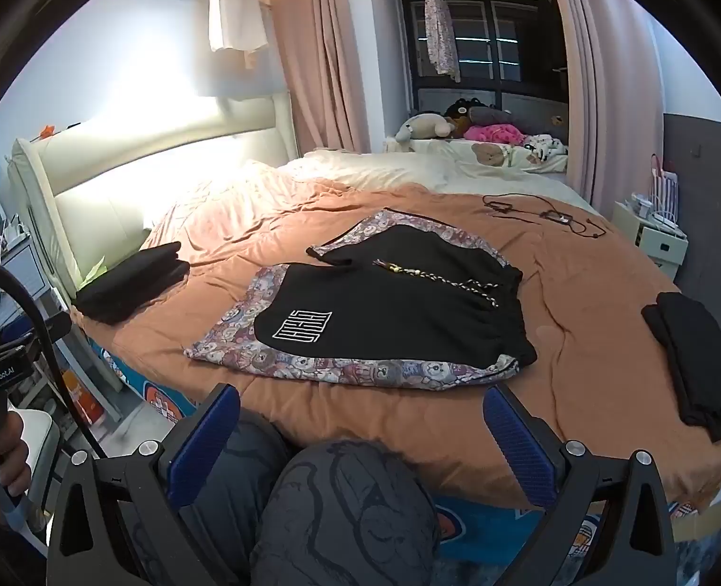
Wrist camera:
Find a braided drawstring. Give the pixel, then the depth in centimeters.
435,279, 40.8 cm
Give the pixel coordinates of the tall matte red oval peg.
no tall matte red oval peg visible
